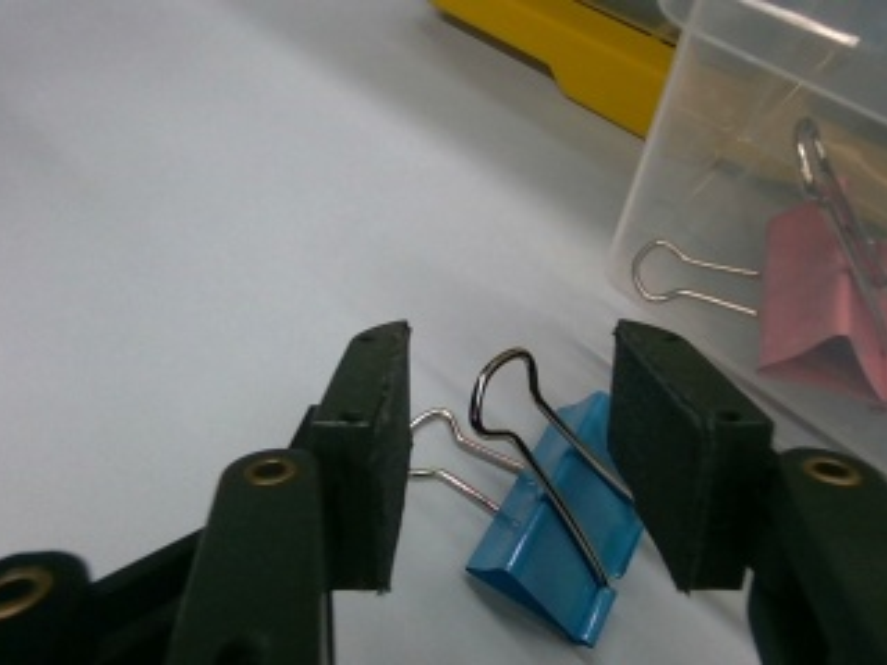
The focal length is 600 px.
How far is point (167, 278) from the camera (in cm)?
16.2
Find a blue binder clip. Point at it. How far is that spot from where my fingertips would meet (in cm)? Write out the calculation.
Where the fingertips would meet: at (506, 367), depth ≈ 11.2 cm
Blue binder clip: at (530, 561), depth ≈ 10.8 cm
Forward = object depth − fingertip depth = 10.8 − 11.2 = -0.4 cm
Right of the fingertips ≈ 0.4 cm
Down from the fingertips ≈ 3.5 cm
Straight-line distance = √(forward² + right² + down²) = √((-0.4)² + 0.4² + 3.5²) = 3.5 cm
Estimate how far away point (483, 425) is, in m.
0.140
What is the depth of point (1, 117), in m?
0.195
